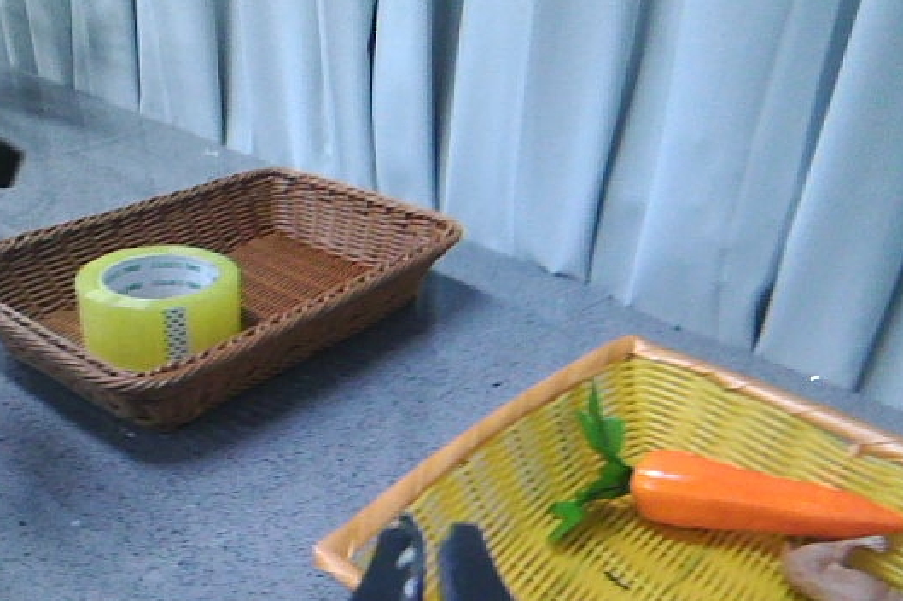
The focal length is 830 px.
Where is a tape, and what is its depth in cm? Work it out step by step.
Position in the image: (154, 303)
Edges: (79, 316), (240, 295)
Size in pixels = √((240 − 79)² + (316 − 295)²) = 162 px
Real size ≈ 10.6 cm
Depth = focal length × real size / size in pixels = 830 × 10.6 / 162 = 54.3 cm
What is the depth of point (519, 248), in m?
0.804
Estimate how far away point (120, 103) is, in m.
1.187
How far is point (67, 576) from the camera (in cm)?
43.2
